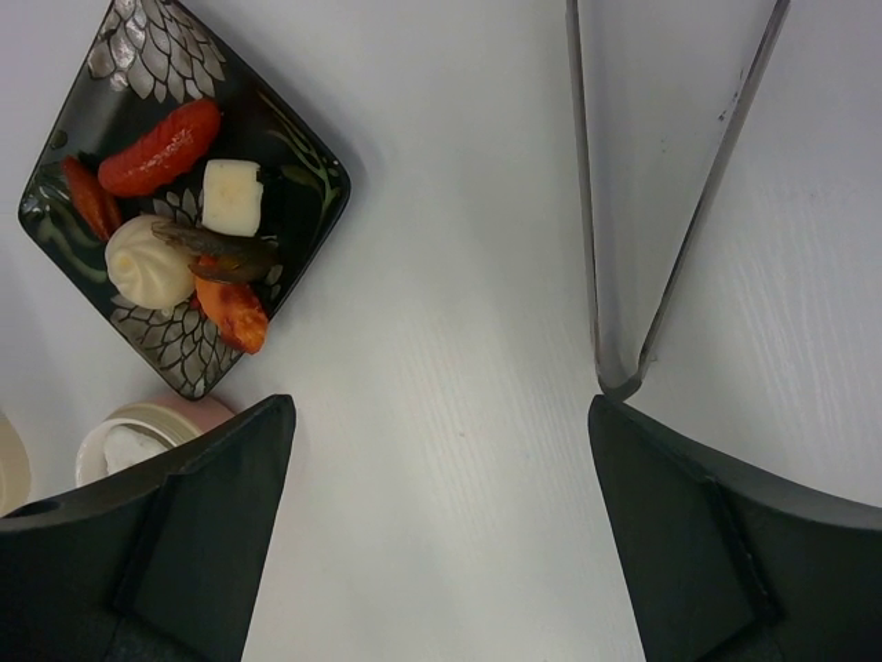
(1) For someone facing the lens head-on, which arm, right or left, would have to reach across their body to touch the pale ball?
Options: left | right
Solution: left
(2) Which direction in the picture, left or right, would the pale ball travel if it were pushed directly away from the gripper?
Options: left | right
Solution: left
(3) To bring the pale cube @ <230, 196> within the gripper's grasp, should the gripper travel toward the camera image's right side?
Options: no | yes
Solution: no
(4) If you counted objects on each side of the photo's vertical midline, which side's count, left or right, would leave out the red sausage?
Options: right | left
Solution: right
